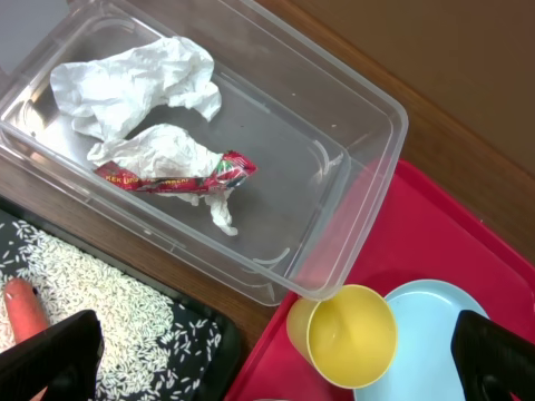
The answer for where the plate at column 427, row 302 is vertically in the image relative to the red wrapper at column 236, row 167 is down.
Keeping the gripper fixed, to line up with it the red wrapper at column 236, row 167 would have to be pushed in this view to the right.
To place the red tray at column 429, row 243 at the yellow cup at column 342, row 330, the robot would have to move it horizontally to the left in the image.
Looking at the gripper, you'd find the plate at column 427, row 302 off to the right in this shot.
